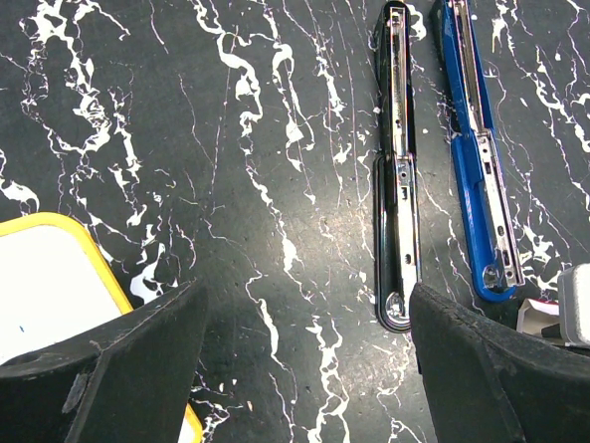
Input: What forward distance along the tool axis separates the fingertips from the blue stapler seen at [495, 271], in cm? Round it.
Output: roughly 12 centimetres
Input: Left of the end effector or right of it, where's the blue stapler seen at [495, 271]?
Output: right
